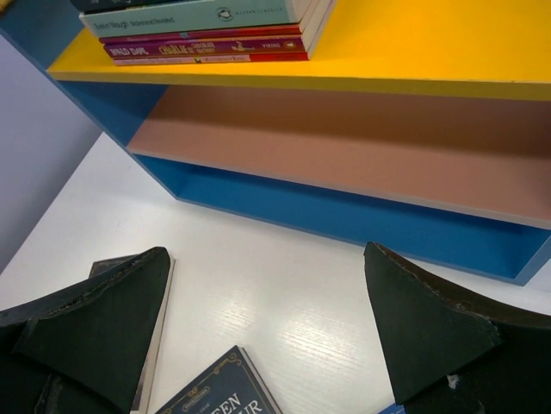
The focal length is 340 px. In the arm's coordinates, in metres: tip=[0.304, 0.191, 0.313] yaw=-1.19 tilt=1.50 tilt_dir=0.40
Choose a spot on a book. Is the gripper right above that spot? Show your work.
Book: at (230, 385)
Spot straight below the gripper: (355, 371)
Offset right in the picture: about -0.140 m
Offset up in the picture: about -0.011 m
Picture right, in the arm's axes = (cos(yaw), sin(yaw)) = (cos(-1.19), sin(-1.19)) = (0.372, -0.928)
Picture up, in the arm's axes = (-sin(yaw), cos(yaw)) = (0.928, 0.372)
Move = offset right * picture right + offset up * picture up = -0.140 * (0.372, -0.928) + (-0.011) * (0.928, 0.372) = (-0.062, 0.126) m
Goal = tip + move = (0.304, 0.191) + (-0.062, 0.126) = (0.242, 0.317) m
Distance to move = sqrt((-0.062)^2 + 0.126^2) = 0.140 m
Lined up (within 0.02 m)? 0.140 >= 0.02, so no
